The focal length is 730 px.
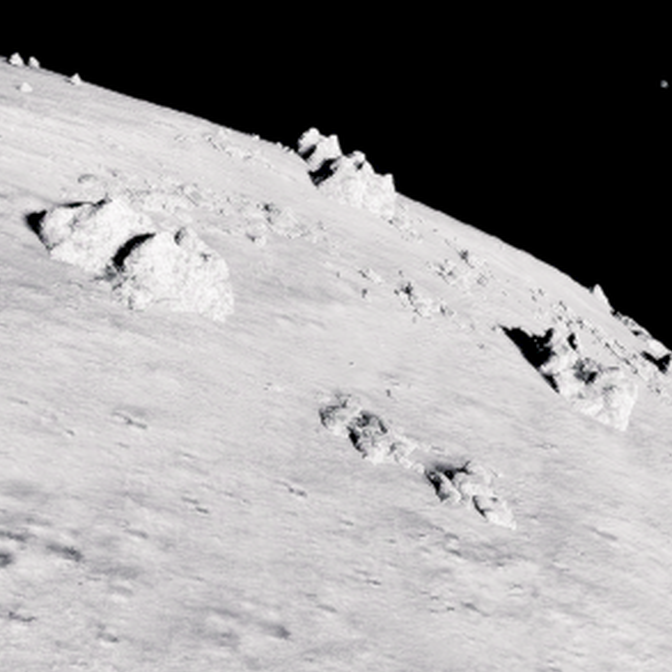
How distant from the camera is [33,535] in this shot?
14.6m

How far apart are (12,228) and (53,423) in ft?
38.9

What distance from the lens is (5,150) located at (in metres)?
33.8

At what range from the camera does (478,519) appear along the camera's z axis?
76.1 feet

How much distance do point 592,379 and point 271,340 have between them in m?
20.1

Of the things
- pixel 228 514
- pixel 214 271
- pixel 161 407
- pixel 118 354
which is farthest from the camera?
pixel 214 271

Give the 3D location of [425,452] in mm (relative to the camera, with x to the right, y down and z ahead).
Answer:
(3120, 3739, 25692)

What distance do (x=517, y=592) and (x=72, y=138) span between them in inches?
1239

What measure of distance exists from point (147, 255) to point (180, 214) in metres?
9.94

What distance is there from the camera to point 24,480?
15818 mm

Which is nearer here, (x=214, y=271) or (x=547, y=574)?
(x=547, y=574)

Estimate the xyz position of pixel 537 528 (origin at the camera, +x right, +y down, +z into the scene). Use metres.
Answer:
(6.57, 5.97, 24.58)

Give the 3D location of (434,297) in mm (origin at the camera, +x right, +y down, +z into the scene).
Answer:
(5967, -2494, 43518)

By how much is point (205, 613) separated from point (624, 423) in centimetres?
3005

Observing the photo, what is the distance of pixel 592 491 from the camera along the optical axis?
2969cm

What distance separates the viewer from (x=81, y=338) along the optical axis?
2204 cm

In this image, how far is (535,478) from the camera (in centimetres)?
2821

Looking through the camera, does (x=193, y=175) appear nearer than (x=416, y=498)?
No

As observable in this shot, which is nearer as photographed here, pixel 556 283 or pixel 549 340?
pixel 549 340

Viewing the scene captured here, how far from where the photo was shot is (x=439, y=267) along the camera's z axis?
163 ft

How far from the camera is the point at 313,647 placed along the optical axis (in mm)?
15189

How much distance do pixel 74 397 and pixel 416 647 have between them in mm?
9825

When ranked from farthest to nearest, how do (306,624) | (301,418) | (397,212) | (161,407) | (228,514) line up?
(397,212) > (301,418) > (161,407) > (228,514) > (306,624)
